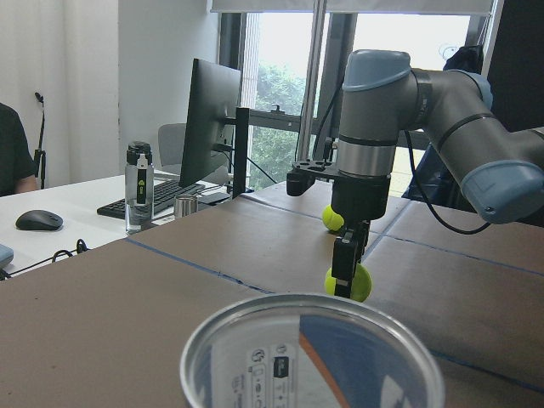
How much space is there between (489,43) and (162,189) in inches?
65.29

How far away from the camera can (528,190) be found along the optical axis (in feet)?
1.26

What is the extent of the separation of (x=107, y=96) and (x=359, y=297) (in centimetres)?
204.5

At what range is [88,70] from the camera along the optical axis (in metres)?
2.18

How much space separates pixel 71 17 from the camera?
2.15 m

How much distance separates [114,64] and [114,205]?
1246mm

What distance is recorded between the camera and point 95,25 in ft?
6.87

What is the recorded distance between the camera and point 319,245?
81.9cm

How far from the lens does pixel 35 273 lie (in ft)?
1.94

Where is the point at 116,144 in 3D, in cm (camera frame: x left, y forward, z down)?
(87.5, 221.4, -34.4)

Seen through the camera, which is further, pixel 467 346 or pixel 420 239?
pixel 420 239

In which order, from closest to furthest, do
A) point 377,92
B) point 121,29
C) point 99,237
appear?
1. point 377,92
2. point 99,237
3. point 121,29

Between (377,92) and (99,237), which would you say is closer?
(377,92)

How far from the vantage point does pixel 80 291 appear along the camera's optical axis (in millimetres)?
556

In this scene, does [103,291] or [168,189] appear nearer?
[103,291]

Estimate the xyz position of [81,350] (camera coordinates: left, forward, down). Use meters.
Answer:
(0.213, 0.440, 0.161)

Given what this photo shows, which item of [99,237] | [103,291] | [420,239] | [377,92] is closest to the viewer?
[377,92]

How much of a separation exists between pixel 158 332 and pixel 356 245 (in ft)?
0.87

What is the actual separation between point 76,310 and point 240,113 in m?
0.83

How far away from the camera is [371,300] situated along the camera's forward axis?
2.020ft

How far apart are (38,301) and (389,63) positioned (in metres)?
0.53

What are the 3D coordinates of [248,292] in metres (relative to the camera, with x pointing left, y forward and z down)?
(0.036, 0.602, 0.132)

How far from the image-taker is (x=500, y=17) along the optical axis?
1.81 m
